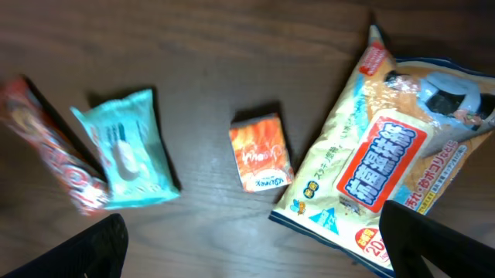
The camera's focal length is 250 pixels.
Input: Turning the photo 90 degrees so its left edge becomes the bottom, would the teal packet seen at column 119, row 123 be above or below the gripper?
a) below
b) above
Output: a
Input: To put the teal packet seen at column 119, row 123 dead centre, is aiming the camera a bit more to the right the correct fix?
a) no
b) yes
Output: a
